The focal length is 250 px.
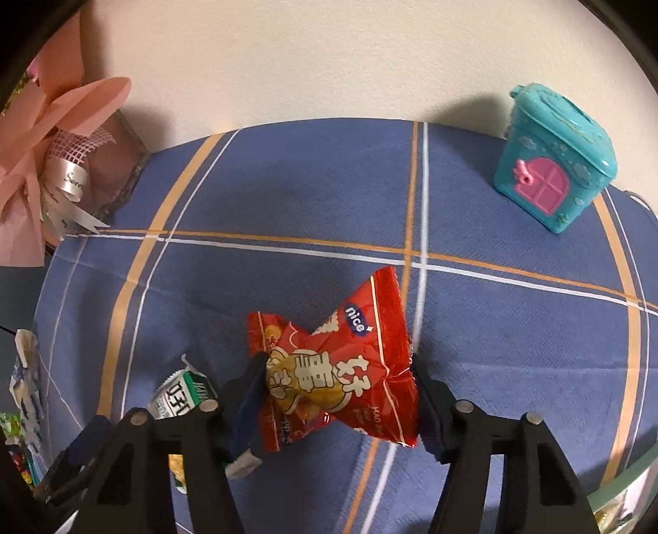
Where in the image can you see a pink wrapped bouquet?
(54, 164)

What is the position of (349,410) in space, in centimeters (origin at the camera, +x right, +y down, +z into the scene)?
(0.6, 4.4, 8.4)

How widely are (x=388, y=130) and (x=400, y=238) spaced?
0.392 ft

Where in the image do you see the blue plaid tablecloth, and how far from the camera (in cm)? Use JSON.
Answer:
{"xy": [288, 197], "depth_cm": 17.3}

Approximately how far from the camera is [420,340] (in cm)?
12.4

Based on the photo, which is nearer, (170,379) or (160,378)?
(170,379)

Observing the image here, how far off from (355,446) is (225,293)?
120 millimetres

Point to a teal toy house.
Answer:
(551, 160)

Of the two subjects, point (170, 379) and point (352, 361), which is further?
point (170, 379)

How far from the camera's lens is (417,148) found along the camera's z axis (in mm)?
176

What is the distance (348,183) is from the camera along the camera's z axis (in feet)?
0.557

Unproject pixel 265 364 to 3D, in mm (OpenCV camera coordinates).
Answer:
(-29, 32, 102)

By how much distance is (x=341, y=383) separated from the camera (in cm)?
8.5

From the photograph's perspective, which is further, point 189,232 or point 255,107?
point 255,107

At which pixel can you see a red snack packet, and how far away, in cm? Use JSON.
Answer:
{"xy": [362, 325], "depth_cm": 8.9}

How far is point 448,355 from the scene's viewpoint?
11.9cm

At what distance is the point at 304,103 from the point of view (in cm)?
20.0

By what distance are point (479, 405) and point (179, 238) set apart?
0.240 metres

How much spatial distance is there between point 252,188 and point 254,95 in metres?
0.120

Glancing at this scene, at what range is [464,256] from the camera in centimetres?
13.7

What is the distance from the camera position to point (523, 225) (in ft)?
0.454
